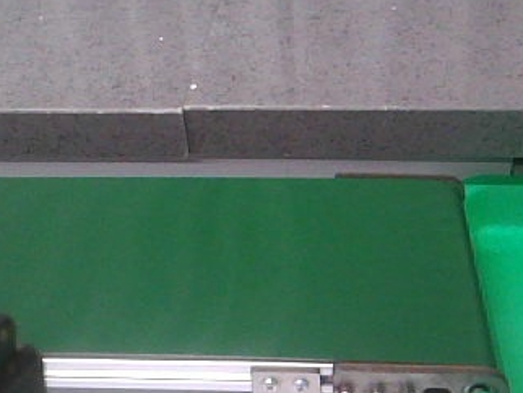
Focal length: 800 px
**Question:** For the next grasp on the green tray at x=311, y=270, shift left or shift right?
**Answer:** right

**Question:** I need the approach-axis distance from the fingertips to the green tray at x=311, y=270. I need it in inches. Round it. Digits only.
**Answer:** 11

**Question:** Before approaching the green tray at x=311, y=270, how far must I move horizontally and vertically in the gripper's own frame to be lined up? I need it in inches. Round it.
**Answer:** 1 to the right and 6 down

